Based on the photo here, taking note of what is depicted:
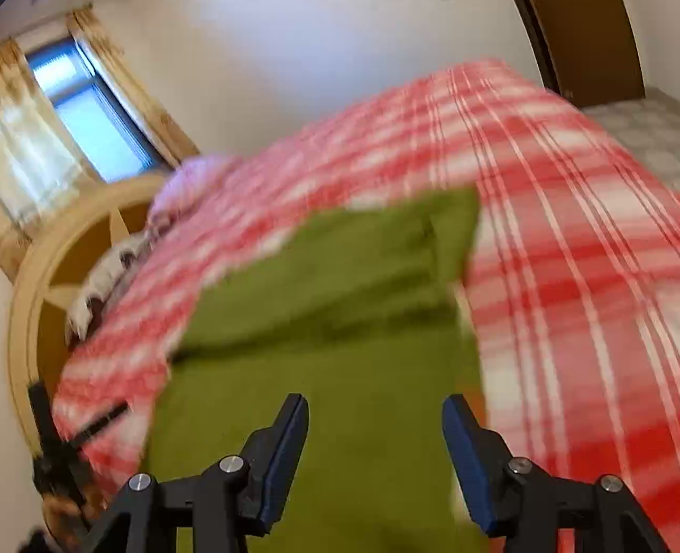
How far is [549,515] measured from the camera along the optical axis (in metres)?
0.046

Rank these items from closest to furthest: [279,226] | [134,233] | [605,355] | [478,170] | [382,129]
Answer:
1. [605,355]
2. [478,170]
3. [279,226]
4. [382,129]
5. [134,233]

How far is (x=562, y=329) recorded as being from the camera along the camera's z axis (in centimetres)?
18.2

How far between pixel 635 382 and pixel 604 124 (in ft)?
7.122

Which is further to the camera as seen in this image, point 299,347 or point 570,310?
point 299,347

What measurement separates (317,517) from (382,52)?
2447 millimetres

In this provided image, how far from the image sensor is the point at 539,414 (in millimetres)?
155

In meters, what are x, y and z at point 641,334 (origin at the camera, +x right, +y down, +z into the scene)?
(0.195, 0.031, 0.141)

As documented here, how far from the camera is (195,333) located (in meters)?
0.431

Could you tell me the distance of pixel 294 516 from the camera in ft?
0.628

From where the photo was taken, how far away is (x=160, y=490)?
66 mm

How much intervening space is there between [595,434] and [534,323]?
9.2 cm

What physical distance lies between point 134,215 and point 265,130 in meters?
1.237

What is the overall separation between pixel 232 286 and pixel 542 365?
17.88 inches

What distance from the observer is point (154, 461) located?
1.038 feet

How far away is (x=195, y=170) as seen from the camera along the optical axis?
5.526 feet

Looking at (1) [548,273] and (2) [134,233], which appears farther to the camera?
(2) [134,233]

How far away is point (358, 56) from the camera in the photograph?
192.4 cm

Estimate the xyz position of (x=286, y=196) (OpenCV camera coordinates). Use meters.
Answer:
(-0.120, -0.178, 0.700)

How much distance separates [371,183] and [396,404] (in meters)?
0.398

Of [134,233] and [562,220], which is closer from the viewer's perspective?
[562,220]

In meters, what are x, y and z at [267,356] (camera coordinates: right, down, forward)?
(-0.079, 0.084, 0.336)

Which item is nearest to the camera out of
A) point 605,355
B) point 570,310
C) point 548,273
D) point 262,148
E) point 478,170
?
point 605,355
